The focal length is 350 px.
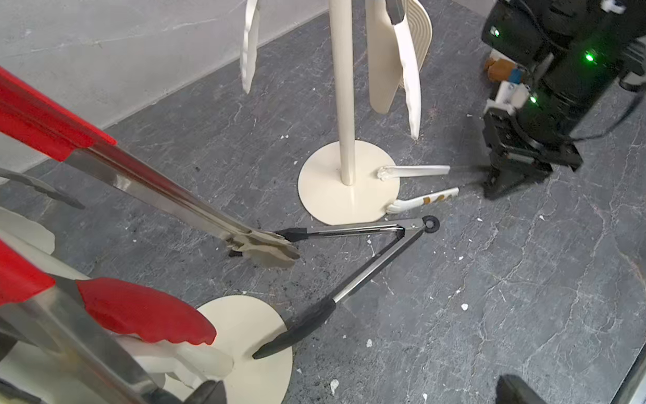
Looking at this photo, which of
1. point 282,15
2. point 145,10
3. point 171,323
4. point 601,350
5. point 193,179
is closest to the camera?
point 171,323

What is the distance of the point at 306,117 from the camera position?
565 mm

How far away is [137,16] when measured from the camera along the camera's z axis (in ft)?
1.856

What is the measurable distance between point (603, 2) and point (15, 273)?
0.365m

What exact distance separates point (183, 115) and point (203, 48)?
0.457 ft

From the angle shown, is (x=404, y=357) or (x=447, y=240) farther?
(x=447, y=240)

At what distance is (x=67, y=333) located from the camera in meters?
0.109

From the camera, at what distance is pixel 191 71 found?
66.3cm

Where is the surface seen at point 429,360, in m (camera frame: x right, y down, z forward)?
(0.111, 0.153, 0.350)

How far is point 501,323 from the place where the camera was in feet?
1.176

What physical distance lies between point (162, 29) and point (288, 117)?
24.4 cm

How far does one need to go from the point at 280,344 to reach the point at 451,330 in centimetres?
18.2

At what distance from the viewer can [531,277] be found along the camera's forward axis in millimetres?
380

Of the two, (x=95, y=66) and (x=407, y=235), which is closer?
(x=407, y=235)

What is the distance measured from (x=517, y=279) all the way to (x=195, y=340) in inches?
13.62

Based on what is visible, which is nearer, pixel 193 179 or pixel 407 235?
pixel 407 235

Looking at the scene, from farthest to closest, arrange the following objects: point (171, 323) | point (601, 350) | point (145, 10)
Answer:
point (145, 10)
point (601, 350)
point (171, 323)

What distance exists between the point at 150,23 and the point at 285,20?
25.2 cm

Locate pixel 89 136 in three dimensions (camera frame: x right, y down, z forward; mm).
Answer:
(-84, -22, 138)

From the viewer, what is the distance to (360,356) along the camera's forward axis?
0.362 meters

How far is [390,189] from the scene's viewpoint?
0.467m

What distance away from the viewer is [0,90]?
0.115 metres

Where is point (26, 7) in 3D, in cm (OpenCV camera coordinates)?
(-37.4, -23.2, 48.9)
